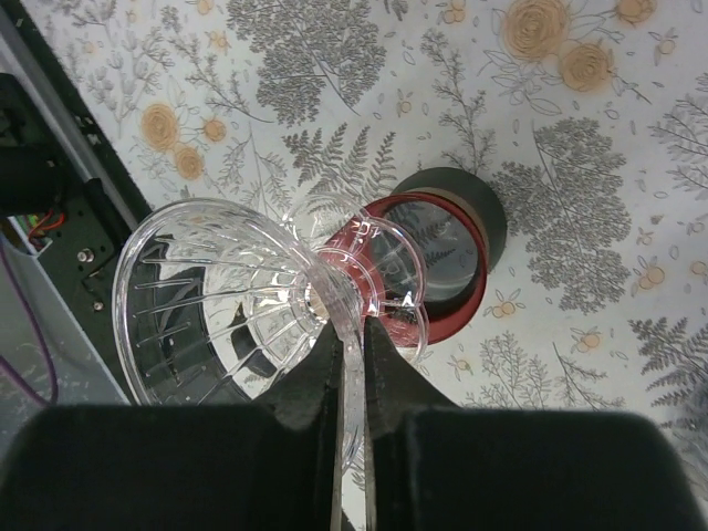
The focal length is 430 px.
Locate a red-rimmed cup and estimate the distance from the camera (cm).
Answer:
(443, 238), 32.1 cm

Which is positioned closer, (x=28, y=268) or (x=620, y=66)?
(x=620, y=66)

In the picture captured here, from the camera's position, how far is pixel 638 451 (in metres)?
0.031

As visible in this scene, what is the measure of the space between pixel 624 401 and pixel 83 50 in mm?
528

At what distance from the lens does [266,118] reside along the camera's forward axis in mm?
342

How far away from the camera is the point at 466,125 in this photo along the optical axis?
298mm

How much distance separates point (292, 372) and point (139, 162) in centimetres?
36.9

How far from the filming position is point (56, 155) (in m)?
0.408

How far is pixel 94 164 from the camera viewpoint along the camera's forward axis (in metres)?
0.409

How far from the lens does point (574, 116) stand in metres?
0.276

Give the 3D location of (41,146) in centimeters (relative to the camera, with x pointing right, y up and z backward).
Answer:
(-29.9, 11.7, -40.4)

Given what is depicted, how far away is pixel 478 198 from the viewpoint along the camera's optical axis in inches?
10.83

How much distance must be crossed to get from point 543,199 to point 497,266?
5.6 cm

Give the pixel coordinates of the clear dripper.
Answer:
(221,299)

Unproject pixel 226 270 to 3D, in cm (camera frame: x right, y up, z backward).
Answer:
(-5.1, 0.0, -16.8)

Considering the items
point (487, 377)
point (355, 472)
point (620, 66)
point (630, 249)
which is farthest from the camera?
point (487, 377)

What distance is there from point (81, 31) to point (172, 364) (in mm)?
361

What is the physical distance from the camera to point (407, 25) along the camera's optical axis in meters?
0.294

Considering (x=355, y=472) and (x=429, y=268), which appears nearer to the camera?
(x=355, y=472)
